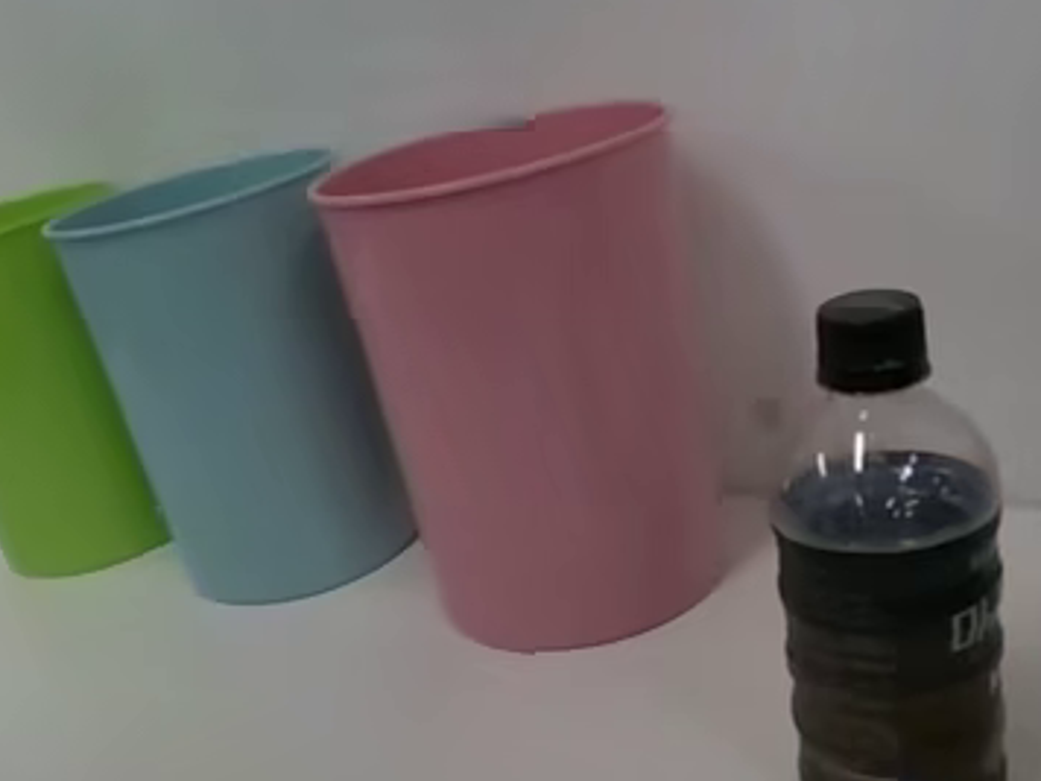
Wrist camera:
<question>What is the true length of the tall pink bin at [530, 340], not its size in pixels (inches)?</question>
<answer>10.3 inches</answer>
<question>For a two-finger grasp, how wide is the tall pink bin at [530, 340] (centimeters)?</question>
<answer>13.9 centimeters</answer>
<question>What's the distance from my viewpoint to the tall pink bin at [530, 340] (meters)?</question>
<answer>0.472 meters</answer>
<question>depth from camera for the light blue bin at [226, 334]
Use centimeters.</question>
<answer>57.8 centimeters</answer>
